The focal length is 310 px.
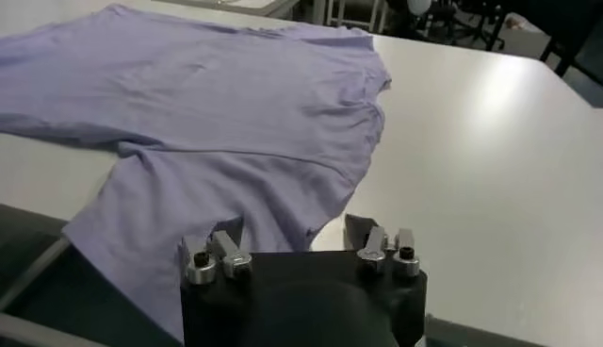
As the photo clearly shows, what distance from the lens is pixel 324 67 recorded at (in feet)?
1.557

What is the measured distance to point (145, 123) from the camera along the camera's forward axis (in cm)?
31.9

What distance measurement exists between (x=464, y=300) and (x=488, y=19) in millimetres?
4066

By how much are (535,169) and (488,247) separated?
142 millimetres

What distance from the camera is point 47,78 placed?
0.378m

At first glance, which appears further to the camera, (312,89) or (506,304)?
(312,89)

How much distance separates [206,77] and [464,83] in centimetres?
37.9

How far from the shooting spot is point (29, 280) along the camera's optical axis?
3.134ft

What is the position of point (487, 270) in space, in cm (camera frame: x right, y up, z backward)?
(12.9, -6.6, -21.9)

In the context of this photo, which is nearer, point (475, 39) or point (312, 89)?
point (312, 89)

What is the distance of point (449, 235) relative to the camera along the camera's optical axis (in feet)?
0.791

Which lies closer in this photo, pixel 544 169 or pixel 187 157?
pixel 187 157

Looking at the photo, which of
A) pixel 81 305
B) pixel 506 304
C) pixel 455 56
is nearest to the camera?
pixel 506 304

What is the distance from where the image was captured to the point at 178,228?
223 mm

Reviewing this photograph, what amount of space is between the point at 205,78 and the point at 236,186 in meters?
0.213

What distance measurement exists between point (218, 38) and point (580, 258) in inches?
22.11

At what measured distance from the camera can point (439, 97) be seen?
42.9cm

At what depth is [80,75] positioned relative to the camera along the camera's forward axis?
1.281 ft

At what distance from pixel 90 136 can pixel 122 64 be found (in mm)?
174

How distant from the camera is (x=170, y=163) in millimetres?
277

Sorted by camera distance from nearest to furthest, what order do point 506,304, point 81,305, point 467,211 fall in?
point 506,304, point 467,211, point 81,305

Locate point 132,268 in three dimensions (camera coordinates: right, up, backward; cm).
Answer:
(-11.1, -5.9, -19.9)

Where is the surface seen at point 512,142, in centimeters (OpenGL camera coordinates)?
(23.6, 3.9, -35.3)
